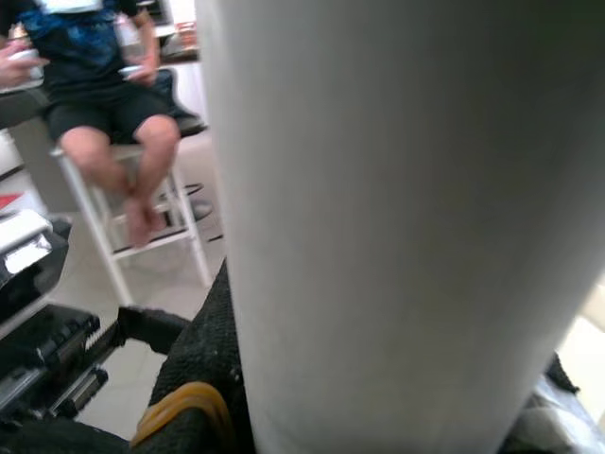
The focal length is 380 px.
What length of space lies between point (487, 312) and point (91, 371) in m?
0.18

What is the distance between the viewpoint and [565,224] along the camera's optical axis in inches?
1.66

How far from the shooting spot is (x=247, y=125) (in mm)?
46

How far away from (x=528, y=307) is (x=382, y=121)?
31 mm

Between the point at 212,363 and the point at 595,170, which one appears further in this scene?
the point at 212,363

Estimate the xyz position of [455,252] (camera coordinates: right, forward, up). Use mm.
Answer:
(17, 43, -4)

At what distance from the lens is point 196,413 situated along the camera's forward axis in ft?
0.20

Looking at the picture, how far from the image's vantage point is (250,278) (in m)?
0.05

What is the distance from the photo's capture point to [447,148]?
0.126 feet

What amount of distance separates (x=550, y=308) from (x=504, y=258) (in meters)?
0.01

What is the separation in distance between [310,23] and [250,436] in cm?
6.4

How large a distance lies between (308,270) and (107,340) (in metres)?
0.17

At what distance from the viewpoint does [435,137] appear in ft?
0.13

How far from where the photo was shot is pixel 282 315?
5.3cm

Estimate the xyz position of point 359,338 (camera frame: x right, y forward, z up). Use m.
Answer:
(0.008, 0.050, -0.015)

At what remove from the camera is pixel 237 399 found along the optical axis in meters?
0.06

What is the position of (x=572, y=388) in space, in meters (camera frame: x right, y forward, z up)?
(0.047, 0.065, -0.029)

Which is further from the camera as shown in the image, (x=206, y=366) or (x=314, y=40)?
(x=206, y=366)

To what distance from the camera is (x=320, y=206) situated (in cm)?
4.4

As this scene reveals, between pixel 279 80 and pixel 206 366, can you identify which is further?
pixel 206 366
